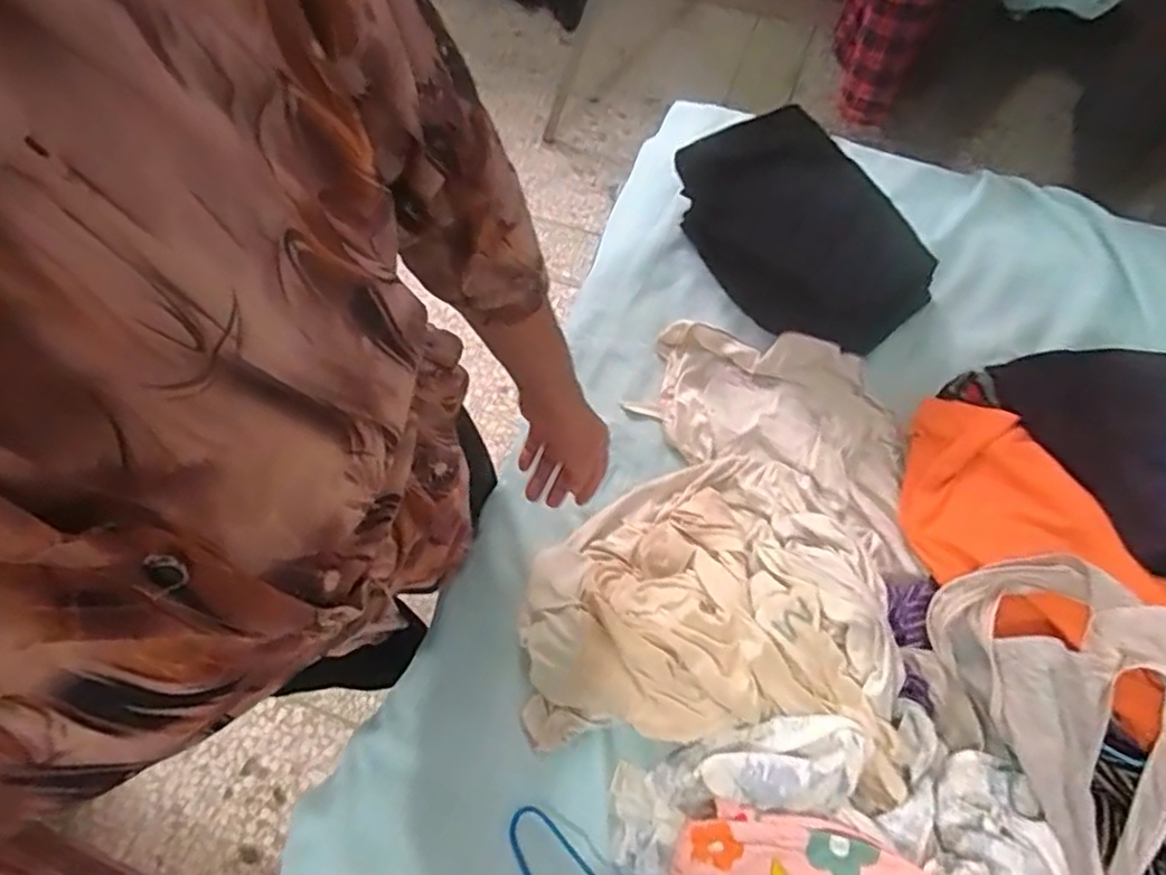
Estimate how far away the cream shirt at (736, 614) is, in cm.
70.9
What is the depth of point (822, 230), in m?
0.854
